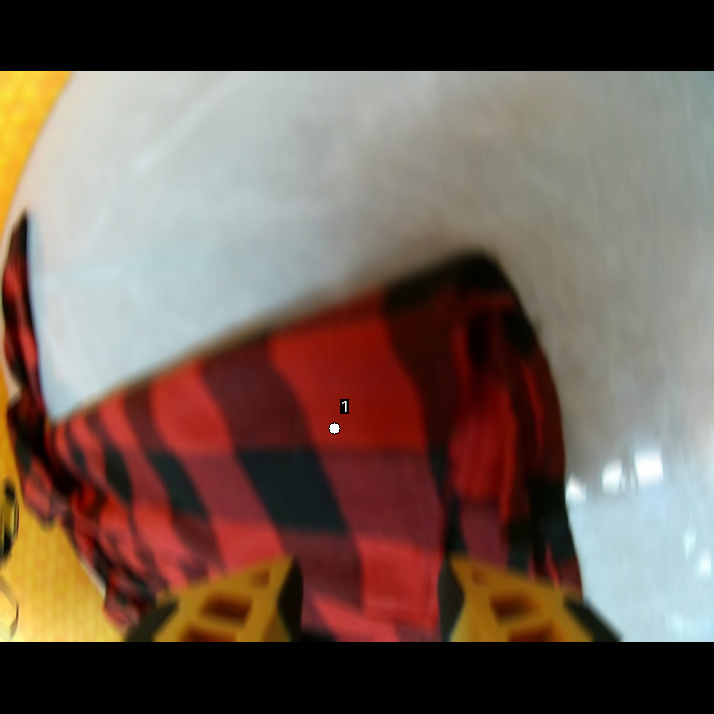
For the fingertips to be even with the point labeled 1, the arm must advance 3.1 cm.
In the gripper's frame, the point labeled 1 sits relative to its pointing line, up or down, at 2.1 cm up.
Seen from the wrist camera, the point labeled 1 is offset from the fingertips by 0.8 cm to the left.
